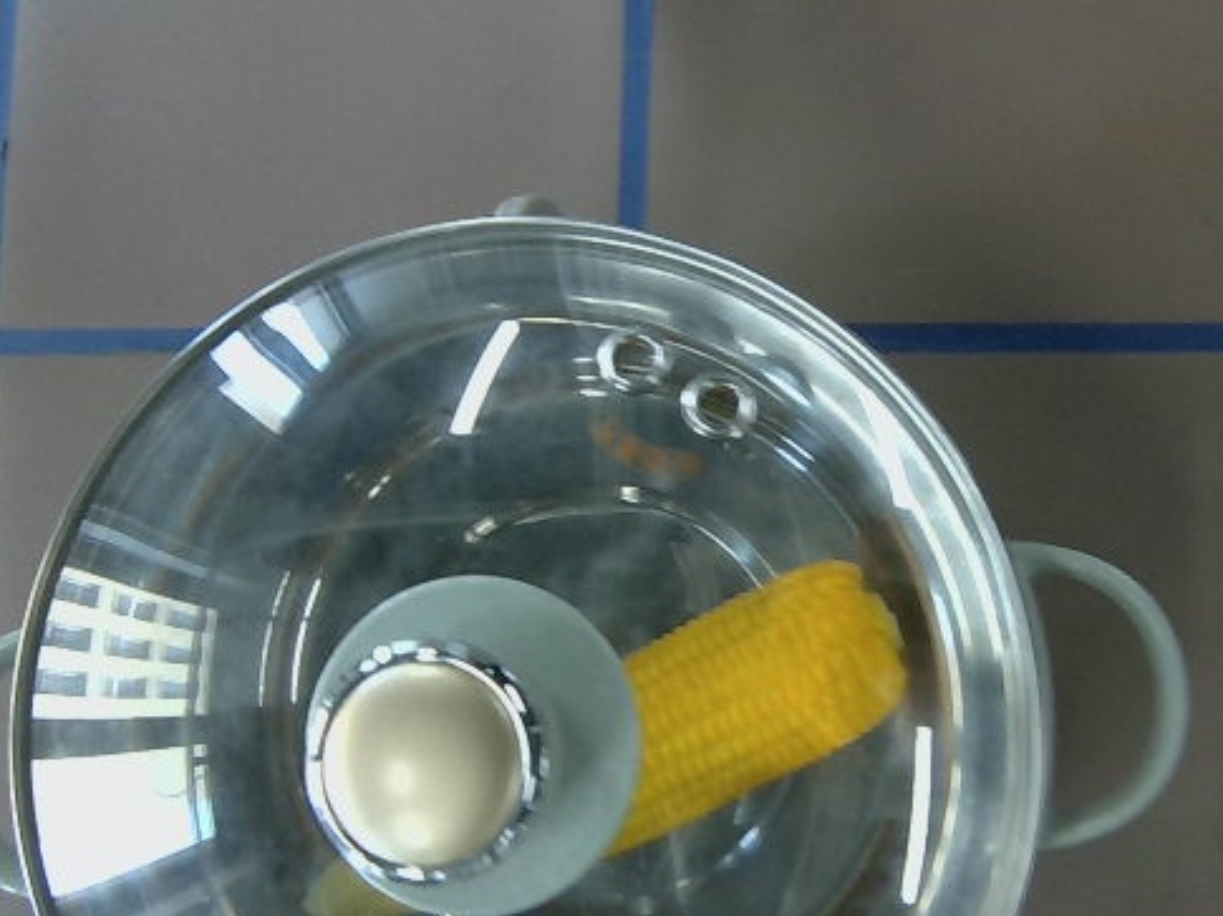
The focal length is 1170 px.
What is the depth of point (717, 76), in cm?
40.9
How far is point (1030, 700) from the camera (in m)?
0.263
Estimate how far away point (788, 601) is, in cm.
30.7
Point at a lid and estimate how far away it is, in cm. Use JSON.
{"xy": [760, 553], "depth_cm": 36.1}
